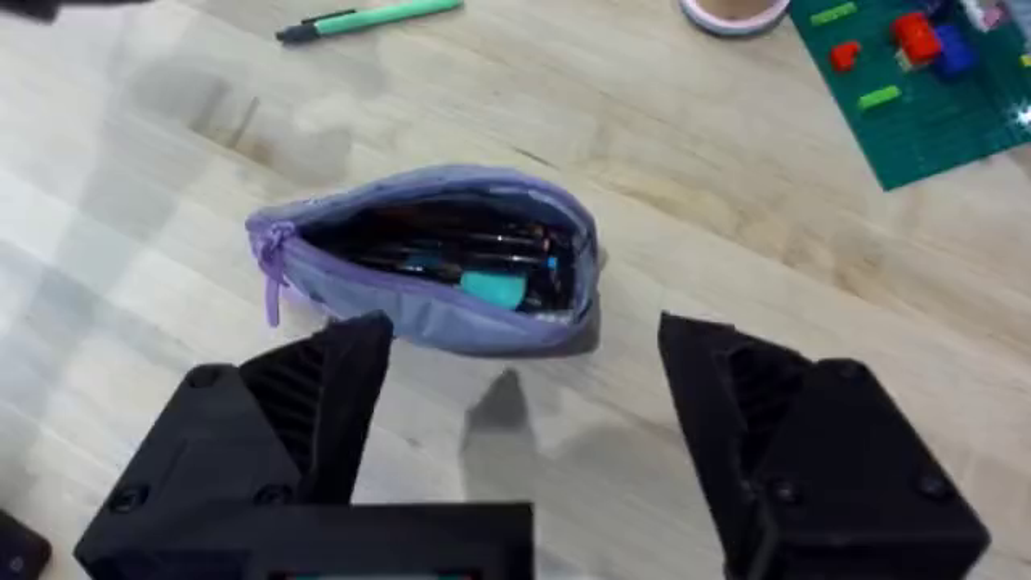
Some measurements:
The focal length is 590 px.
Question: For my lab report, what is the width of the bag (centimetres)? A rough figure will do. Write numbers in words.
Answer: ten centimetres

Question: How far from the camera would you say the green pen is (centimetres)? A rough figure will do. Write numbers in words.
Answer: forty-five centimetres

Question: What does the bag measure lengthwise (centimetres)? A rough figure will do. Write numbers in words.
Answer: nineteen centimetres

